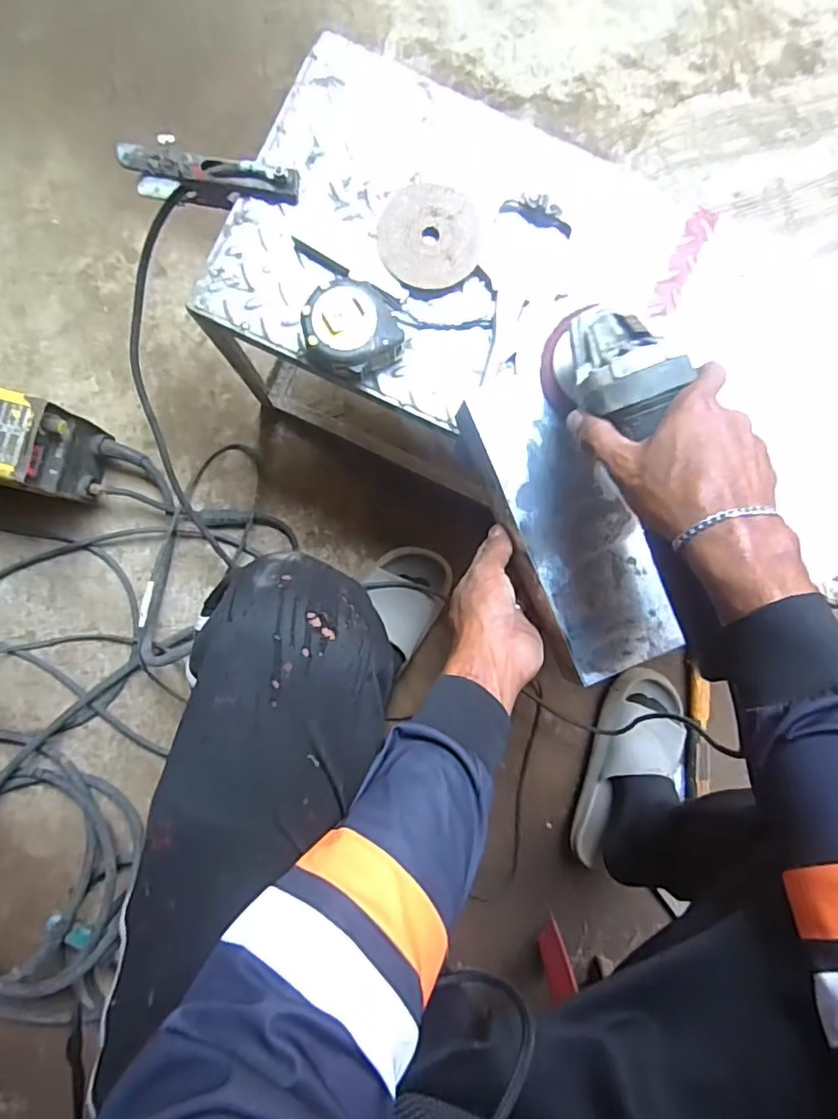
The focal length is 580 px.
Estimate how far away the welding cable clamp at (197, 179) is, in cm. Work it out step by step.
Opposite edges: (118, 163), (299, 186)
True span ≈ 17.4 cm
Span in pixels = √((299 - 118)² + (186 - 163)²) = 182 px
Depth = focal length · true span / span in pixels = 580 · 17.4 / 182 = 55.5 cm
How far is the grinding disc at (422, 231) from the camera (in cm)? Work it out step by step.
Opposite edges: (428, 183), (428, 293)
True span ≈ 10.1 cm
Span in pixels = 293 - 183 = 110 px
Depth = focal length · true span / span in pixels = 580 · 10.1 / 110 = 53.3 cm
